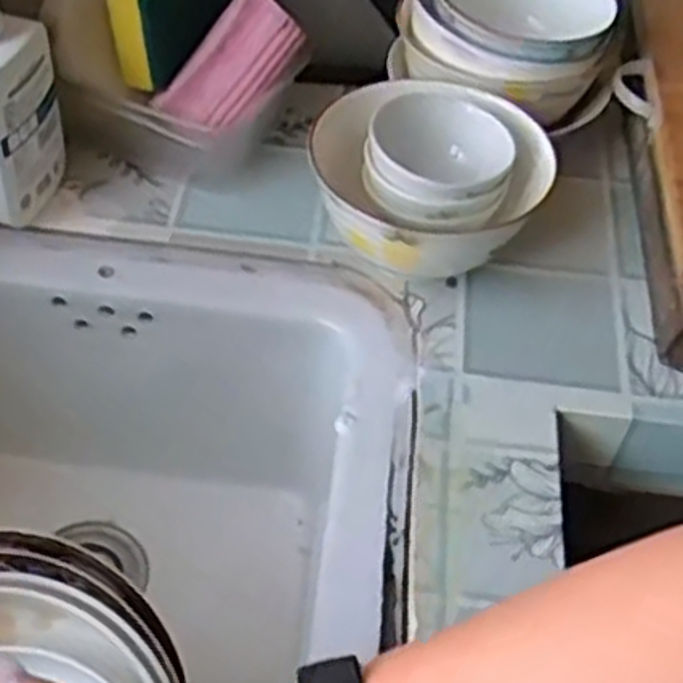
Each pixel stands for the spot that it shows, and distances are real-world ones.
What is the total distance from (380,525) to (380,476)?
33mm

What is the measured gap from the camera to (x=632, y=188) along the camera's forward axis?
2.528 ft

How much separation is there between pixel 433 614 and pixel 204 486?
298mm

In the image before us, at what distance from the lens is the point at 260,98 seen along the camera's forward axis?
28.34 inches

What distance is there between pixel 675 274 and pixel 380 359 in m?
0.181

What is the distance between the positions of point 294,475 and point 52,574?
0.262 m

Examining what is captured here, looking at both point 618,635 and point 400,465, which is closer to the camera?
point 618,635

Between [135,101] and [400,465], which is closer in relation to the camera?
[400,465]

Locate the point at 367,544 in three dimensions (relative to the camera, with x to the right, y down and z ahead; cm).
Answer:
(1.4, 11.3, 57.4)

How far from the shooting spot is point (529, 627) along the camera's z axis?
32.1 centimetres

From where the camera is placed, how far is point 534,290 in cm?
71.3

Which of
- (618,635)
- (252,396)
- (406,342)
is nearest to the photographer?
(618,635)

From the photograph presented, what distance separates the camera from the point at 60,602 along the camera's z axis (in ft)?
1.763

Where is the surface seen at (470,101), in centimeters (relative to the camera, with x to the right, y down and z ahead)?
(8.2, -15.5, 69.3)

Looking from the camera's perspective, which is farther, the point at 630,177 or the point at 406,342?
the point at 630,177

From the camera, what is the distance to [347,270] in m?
0.707

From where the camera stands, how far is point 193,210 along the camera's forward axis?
2.389 feet

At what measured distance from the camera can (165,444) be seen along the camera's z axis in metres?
0.777

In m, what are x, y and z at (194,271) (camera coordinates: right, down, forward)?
(-0.100, -0.048, 0.703)

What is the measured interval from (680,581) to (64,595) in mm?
343

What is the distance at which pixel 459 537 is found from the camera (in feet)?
1.868

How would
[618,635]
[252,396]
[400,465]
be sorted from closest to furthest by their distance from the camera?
[618,635] < [400,465] < [252,396]

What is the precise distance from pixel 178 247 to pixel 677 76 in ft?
1.197
